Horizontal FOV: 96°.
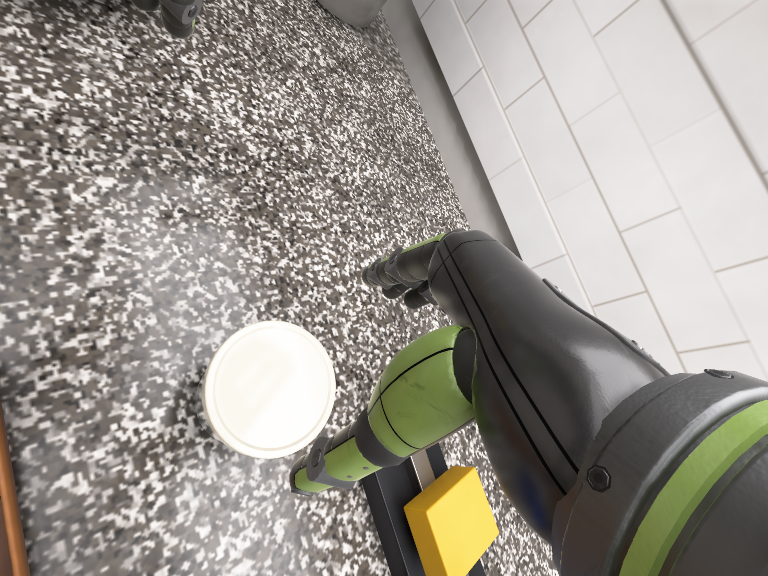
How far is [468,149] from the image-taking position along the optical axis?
2.793ft

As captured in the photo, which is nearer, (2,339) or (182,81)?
(2,339)

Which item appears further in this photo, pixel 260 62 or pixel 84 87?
pixel 260 62

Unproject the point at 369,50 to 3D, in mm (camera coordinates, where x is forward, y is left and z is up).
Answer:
(688, 29, 471)

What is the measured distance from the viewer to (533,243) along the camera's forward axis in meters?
0.721

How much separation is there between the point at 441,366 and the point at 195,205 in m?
0.363

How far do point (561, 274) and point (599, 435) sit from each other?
2.305 ft

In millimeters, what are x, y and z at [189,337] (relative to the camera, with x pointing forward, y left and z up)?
(322, 180, -46)

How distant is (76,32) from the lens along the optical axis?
0.352 metres

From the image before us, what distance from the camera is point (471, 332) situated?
10.1 cm

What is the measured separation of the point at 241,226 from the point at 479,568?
473 mm

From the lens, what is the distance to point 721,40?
0.489 metres

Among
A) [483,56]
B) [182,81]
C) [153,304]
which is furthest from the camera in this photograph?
[483,56]

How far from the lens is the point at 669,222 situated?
1.834 ft

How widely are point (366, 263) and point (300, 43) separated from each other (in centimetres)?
38.7

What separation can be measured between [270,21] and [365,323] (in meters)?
0.491

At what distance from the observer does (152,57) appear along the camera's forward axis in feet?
1.293

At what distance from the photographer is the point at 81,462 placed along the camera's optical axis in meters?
0.252

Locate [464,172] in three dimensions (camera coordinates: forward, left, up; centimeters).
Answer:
(86.9, -20.2, 28.9)

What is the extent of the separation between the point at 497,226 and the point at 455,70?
1.204ft

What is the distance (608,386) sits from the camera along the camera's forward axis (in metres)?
0.069

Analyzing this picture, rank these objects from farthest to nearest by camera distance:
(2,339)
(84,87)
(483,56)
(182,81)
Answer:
(483,56) > (182,81) > (84,87) > (2,339)

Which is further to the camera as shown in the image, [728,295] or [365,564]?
[728,295]
